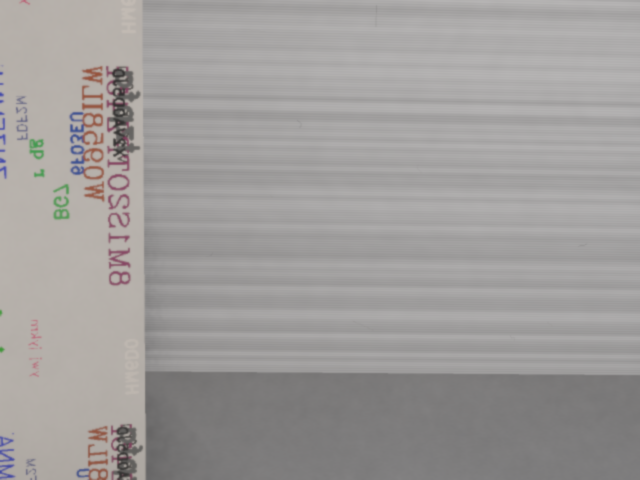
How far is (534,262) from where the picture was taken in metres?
0.268

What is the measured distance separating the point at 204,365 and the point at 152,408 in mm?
28

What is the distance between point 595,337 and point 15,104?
158mm

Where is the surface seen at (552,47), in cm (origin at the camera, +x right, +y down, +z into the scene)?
(5.1, -4.2, 25.9)

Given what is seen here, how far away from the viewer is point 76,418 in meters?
0.173

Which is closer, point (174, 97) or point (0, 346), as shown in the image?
point (0, 346)

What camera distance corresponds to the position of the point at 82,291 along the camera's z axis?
16.9cm

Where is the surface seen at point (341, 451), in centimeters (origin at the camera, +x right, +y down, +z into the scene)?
(0.4, 4.0, 22.1)

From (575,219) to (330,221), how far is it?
0.183 ft

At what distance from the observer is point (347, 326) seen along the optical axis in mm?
269

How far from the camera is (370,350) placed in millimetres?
270

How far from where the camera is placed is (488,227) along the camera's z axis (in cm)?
26.6

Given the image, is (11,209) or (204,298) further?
(204,298)

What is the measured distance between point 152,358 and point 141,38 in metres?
0.118

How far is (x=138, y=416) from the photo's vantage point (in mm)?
175

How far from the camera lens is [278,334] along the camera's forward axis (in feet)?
0.881

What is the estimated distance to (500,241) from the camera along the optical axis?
26.7cm

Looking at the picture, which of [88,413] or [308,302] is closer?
[88,413]

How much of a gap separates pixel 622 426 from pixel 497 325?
42mm

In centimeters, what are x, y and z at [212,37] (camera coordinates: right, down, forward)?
(-2.3, -4.4, 25.5)

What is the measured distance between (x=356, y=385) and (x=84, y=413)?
99 mm
